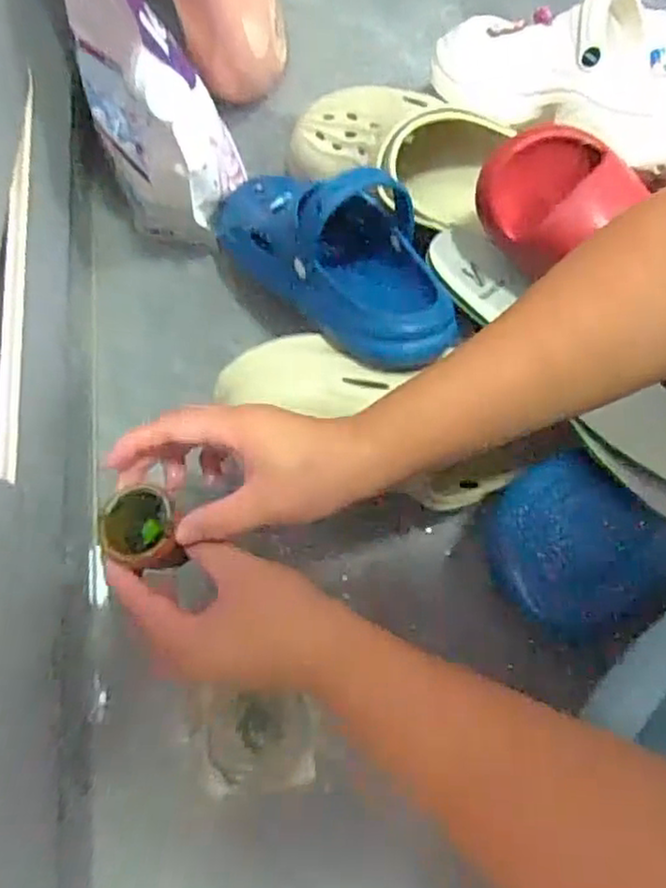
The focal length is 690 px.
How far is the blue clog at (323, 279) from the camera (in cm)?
50.5
